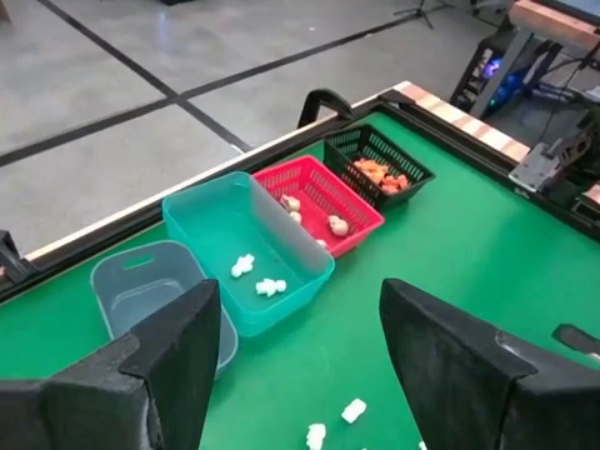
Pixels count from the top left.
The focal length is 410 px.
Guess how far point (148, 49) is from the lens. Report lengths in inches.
101.4 inches
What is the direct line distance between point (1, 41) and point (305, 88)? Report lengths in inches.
73.9 inches
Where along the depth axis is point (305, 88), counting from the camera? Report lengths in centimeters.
266.0 centimeters
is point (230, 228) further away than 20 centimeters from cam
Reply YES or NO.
YES
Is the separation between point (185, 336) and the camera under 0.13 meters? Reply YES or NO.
YES
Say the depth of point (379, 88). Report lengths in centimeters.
289.3 centimeters
